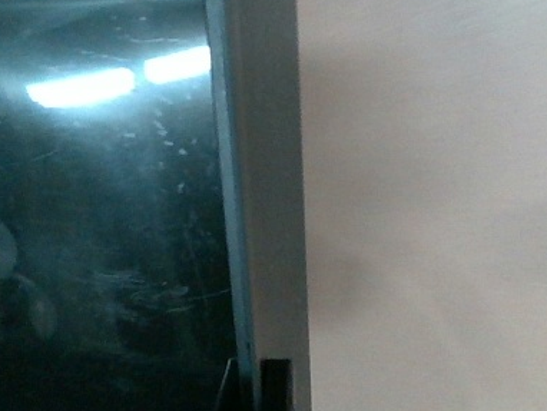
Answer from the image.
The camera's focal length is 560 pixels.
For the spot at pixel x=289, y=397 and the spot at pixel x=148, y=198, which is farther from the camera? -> the spot at pixel x=148, y=198
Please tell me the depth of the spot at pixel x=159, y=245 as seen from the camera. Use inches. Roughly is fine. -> 9 inches
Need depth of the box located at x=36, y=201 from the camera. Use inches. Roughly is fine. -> 10 inches
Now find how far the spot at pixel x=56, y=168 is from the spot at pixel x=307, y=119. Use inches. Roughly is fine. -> 4 inches
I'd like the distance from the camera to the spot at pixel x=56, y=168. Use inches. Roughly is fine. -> 9 inches
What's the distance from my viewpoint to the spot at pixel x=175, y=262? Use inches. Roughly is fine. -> 9 inches
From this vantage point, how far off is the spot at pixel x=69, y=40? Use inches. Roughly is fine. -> 9 inches
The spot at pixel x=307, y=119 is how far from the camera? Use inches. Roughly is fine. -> 9 inches
